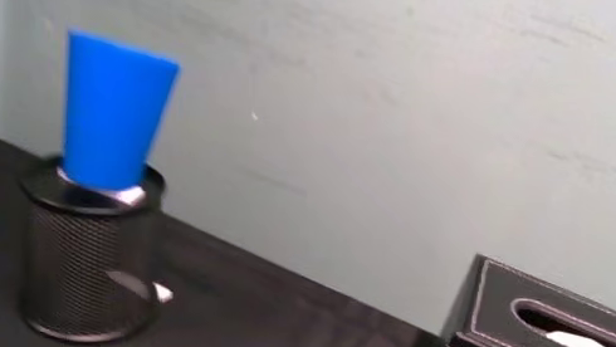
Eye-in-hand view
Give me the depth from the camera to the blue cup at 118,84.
27 cm, roughly.
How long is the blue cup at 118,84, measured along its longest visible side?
I make the blue cup at 118,84 about 8 cm.
